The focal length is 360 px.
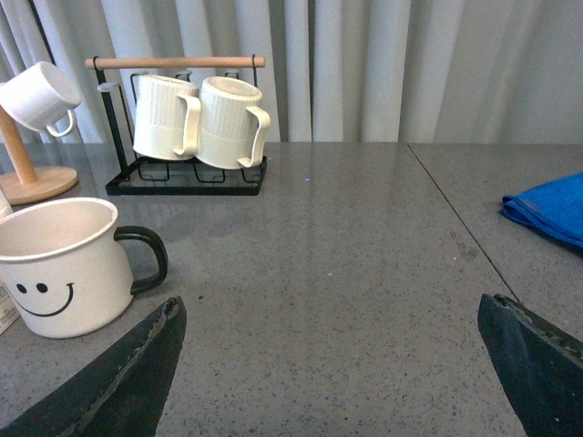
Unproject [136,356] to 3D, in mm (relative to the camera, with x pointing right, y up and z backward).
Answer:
(-32, -28, -75)

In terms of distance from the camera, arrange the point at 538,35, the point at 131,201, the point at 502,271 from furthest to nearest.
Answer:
the point at 538,35 → the point at 131,201 → the point at 502,271

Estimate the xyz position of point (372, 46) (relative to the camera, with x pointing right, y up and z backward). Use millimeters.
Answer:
(147, 322, -660)

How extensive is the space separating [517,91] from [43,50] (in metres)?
0.898

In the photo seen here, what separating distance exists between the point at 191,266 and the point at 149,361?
304 mm

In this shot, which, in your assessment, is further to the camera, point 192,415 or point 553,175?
point 553,175

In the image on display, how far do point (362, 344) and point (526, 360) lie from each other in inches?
8.36

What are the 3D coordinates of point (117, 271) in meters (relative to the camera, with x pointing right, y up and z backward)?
(-0.144, -0.040, -0.299)

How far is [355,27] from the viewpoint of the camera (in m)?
0.646

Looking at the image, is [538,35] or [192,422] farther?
[538,35]

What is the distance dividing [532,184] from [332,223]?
0.339 m

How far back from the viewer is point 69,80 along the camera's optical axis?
511mm

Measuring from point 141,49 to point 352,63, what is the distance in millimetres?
387

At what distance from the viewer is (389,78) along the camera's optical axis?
26.30 inches

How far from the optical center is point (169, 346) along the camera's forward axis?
89 millimetres

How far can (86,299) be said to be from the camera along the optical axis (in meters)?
0.279

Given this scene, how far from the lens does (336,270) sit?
366 mm

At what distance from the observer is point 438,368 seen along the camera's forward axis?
264 mm

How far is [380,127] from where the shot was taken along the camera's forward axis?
0.721 metres

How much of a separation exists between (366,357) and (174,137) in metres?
0.351

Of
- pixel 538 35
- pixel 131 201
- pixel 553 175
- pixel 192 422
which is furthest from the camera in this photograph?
pixel 538 35

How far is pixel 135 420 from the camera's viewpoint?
0.244ft

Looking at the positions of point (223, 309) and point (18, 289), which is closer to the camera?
point (18, 289)
